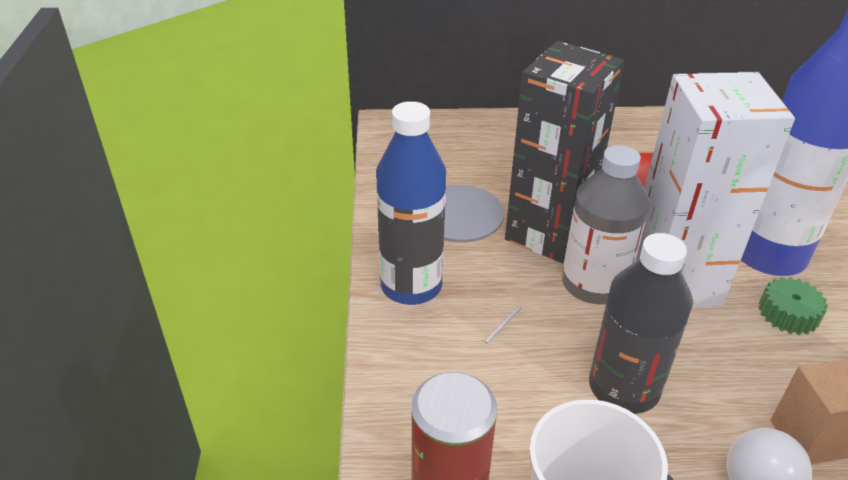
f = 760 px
Need the closer of the surface at column 353, row 81 and the surface at column 841, row 111 to the camera. The surface at column 841, row 111
Need the closer of the surface at column 772, row 478 and the box @ column 558, row 142 to the camera. The surface at column 772, row 478
Need the closer of the surface at column 615, row 462 and the bottle @ column 411, row 209 to the camera. The surface at column 615, row 462
